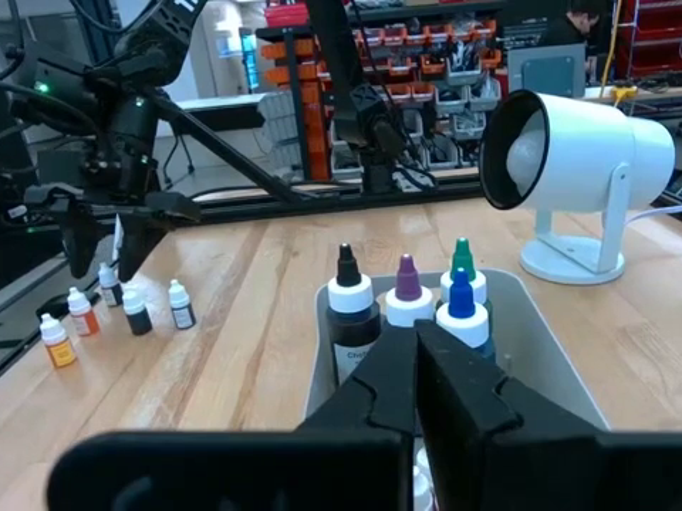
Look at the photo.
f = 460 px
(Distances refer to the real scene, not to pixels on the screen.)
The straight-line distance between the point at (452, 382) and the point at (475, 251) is 0.48m.
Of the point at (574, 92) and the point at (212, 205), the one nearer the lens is the point at (212, 205).
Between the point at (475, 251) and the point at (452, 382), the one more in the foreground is the point at (452, 382).
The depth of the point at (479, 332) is 0.23m.
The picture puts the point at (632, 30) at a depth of 3.40m.
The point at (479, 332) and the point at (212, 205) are 0.62m apart.
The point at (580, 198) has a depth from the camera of 0.39m.
